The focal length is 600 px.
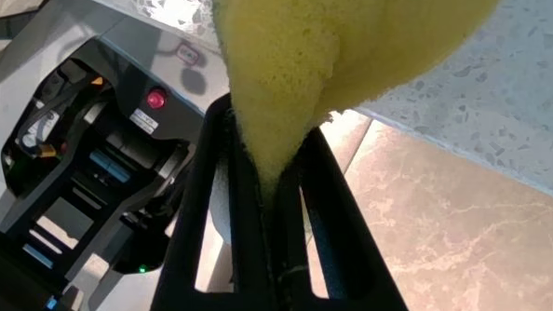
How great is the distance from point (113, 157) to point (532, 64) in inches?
32.40

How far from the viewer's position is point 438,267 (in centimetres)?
121.4

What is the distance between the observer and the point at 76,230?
871mm

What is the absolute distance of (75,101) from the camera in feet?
3.075

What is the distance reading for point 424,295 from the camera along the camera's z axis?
1244mm

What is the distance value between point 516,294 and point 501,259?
0.083 meters

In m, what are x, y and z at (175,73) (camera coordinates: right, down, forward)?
(-0.150, -0.121, 0.872)

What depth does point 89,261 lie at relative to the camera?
35.08 inches

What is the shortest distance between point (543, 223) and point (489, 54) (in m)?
1.038

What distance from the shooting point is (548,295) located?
3.959ft

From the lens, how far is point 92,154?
94.5 centimetres

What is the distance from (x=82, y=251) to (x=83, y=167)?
162 mm

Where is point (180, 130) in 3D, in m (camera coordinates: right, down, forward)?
(-0.149, -0.038, 0.911)

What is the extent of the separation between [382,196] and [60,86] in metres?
0.621

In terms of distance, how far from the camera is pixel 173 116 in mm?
898

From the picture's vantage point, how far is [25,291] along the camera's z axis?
0.413m

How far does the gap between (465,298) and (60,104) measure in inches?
33.38

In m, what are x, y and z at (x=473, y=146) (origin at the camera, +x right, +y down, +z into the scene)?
(0.067, -0.003, 0.220)
